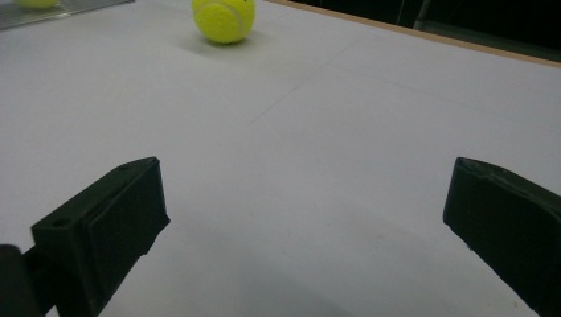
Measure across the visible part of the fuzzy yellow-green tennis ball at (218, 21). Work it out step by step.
Real span ≈ 6.0 cm
Endpoints: (195, 21), (253, 21)
Apparent span = 253 - 195 = 58 px
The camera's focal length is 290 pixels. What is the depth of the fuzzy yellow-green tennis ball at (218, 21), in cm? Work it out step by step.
Depth = focal length * real span / apparent span = 290 * 6.0 / 58 = 30.0 cm
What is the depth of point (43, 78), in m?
0.245
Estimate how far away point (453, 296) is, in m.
0.129
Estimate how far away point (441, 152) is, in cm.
20.3
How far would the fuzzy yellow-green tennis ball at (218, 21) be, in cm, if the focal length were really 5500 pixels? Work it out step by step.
Depth = focal length * real span / apparent span = 5500 * 6.0 / 58 = 569.0 cm
